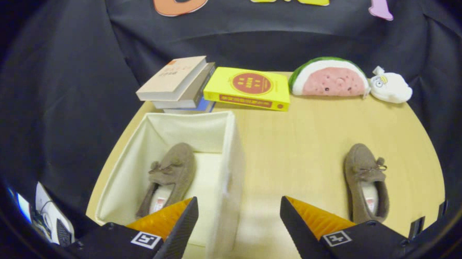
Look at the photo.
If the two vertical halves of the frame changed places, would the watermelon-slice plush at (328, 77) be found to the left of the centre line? yes
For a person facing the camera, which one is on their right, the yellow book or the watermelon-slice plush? the yellow book
